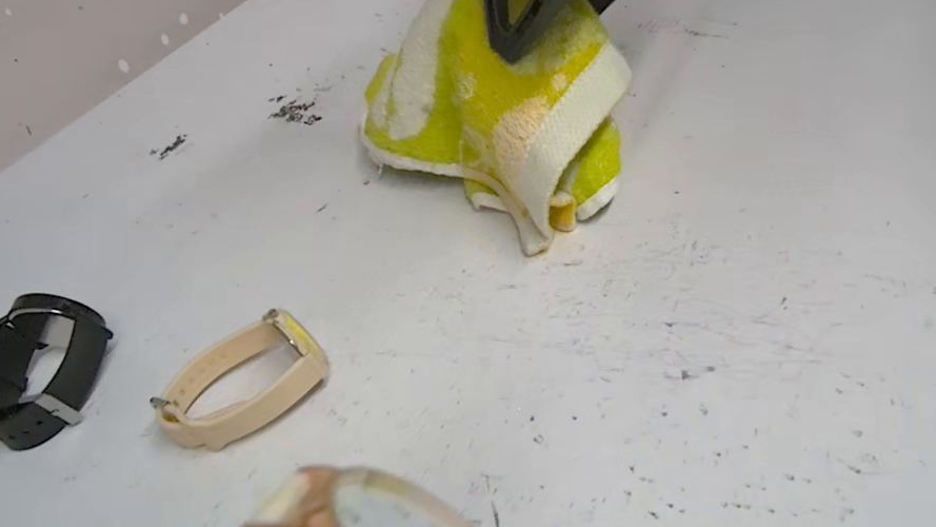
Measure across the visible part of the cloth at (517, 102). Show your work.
True size ≈ 12.4 cm
Edges: (407, 34), (619, 165)
Apparent size = √((619 − 407)² + (165 − 34)²) = 249 px
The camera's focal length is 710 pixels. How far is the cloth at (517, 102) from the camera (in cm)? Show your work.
Depth = focal length × true size ÷ apparent size = 710 × 12.4 ÷ 249 = 35.4 cm
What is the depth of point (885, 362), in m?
0.258
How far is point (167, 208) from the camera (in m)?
0.448
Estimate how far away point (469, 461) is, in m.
0.265
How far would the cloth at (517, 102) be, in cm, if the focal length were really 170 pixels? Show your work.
Depth = focal length × true size ÷ apparent size = 170 × 12.4 ÷ 249 = 8.5 cm
